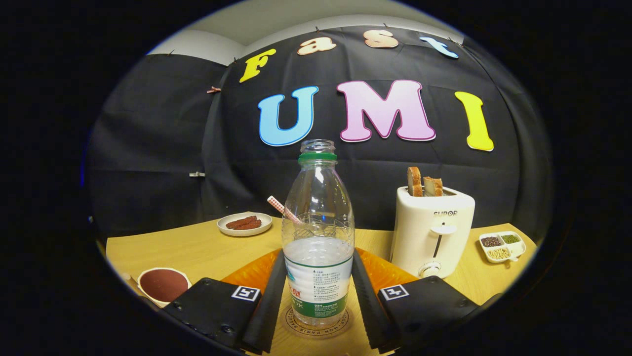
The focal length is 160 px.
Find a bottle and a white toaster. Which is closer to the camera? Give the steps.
Bottle: at (319, 226), depth ≈ 10.5 cm
White toaster: at (433, 218), depth ≈ 16.4 cm
Comparison: 10.5 < 16.4
Closer: bottle
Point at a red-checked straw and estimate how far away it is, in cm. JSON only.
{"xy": [273, 200], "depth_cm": 28.0}
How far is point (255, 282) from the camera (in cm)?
7.8
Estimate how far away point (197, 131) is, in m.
0.875
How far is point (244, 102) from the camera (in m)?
0.787
